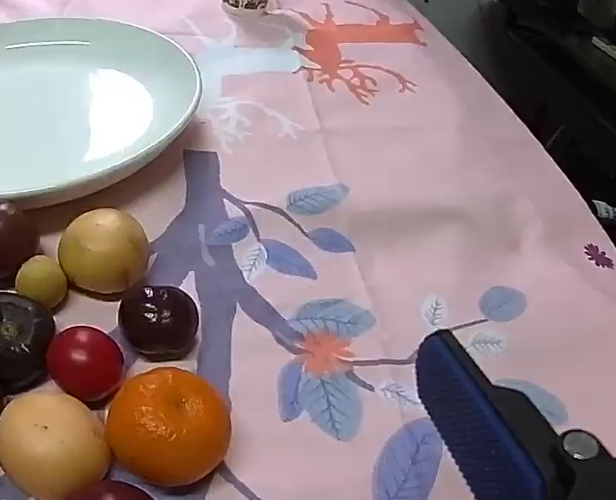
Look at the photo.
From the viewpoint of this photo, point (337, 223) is 307 mm away.
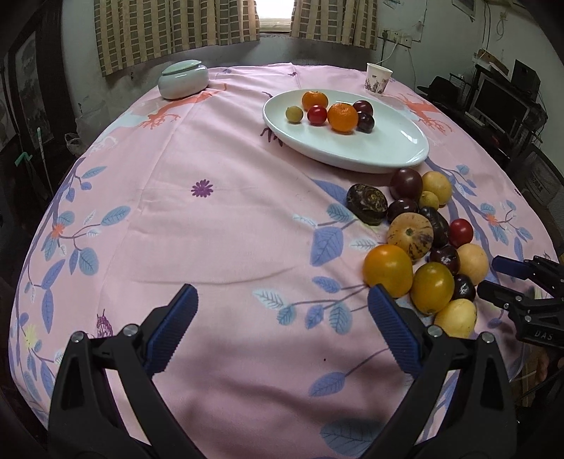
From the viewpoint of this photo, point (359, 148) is 272 mm away.
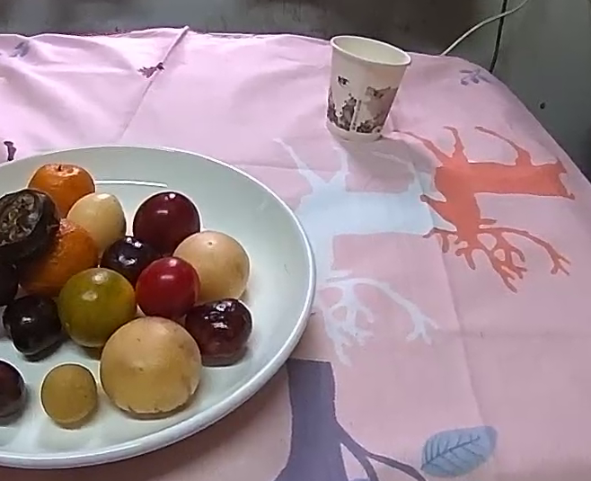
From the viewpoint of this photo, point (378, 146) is 483 mm away.
